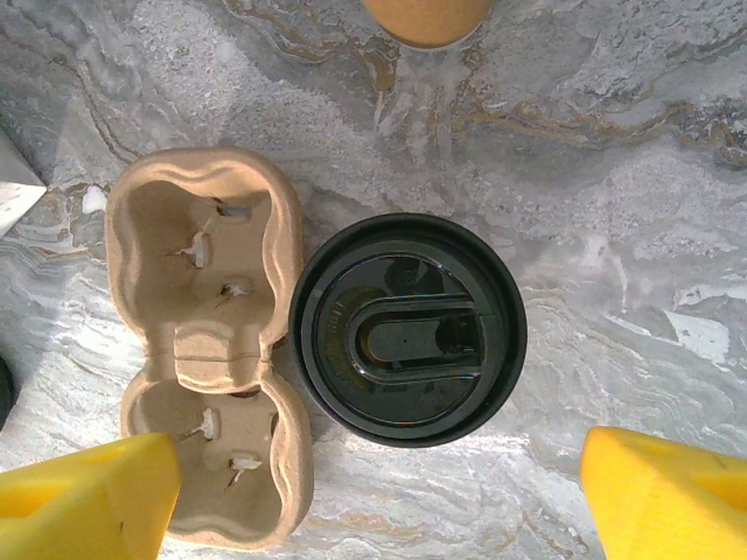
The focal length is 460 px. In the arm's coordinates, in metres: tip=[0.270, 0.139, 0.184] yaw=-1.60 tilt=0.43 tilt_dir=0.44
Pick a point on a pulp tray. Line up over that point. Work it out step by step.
Pulp tray: at (204, 350)
Where the gripper would land: (417, 372)
Offset right in the image ≈ -0.117 m
Offset up in the image ≈ -0.007 m (measured in the arm's xy plane; from this camera angle, the point appears above the landing spot)
Image right, in the arm's axes = (cos(yaw), sin(yaw)) = (cos(-1.60), sin(-1.60)) = (-0.029, -1.000)
Image up, in the arm's axes = (-sin(yaw), cos(yaw)) = (1.000, -0.029)
Move = offset right × image right + offset up × image up = -0.117 × (-0.029, -1.000) + (-0.007) × (1.000, -0.029) = (-0.004, 0.117) m
New position = tip + move = (0.270, 0.139) + (-0.004, 0.117) = (0.266, 0.256) m
Length of the move = √((-0.004)² + 0.117²) = 0.117 m
Lined up to begin with (within 0.02 m)? 0.117 ≥ 0.02, so no
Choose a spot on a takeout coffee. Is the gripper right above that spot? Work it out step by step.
Takeout coffee: at (407, 343)
Where the gripper would land: (417, 372)
Offset right in the image ≈ -0.003 m
Offset up in the image ≈ 0.010 m
Image right, in the arm's axes = (cos(yaw), sin(yaw)) = (cos(-1.60), sin(-1.60)) = (-0.029, -1.000)
Image up, in the arm's axes = (-sin(yaw), cos(yaw)) = (1.000, -0.029)
Move = offset right × image right + offset up × image up = -0.003 × (-0.029, -1.000) + 0.010 × (1.000, -0.029) = (0.010, 0.003) m
New position = tip + move = (0.270, 0.139) + (0.010, 0.003) = (0.280, 0.142) m
Length of the move = √(0.010² + 0.003²) = 0.010 m
Lined up (within 0.02 m)? 0.010 < 0.02, so yes
